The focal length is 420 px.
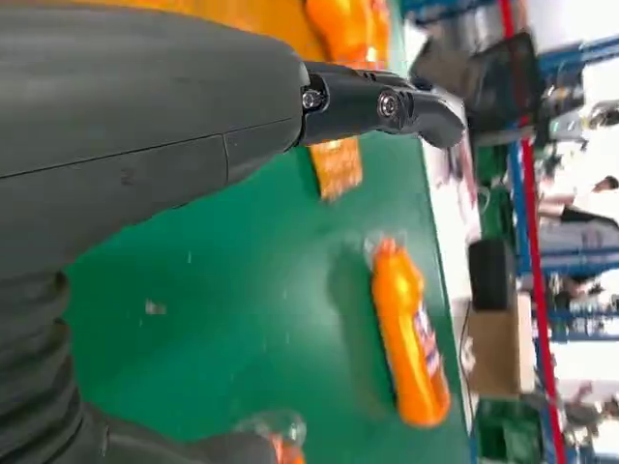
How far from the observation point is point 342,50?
0.517 meters

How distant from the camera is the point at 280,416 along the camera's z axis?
414 millimetres

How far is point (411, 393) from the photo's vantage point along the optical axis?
58.5cm

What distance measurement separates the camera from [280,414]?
16.35 inches

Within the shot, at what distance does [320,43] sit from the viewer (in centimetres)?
54.5

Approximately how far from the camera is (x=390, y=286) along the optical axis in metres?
0.561
